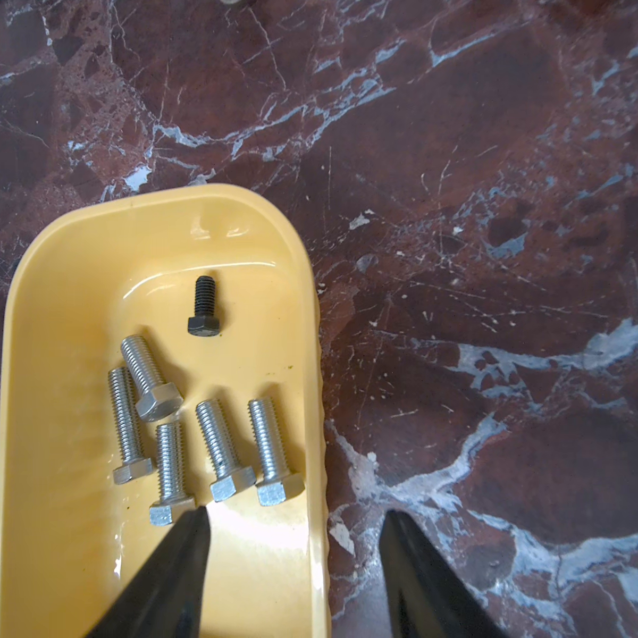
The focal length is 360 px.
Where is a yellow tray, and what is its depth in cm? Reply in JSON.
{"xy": [110, 269], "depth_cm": 22.0}
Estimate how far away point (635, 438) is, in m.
0.159
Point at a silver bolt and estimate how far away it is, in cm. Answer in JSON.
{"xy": [235, 477], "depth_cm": 18.6}
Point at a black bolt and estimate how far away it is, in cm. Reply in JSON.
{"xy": [203, 324], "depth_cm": 20.3}
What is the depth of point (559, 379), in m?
0.169
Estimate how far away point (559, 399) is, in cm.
16.9
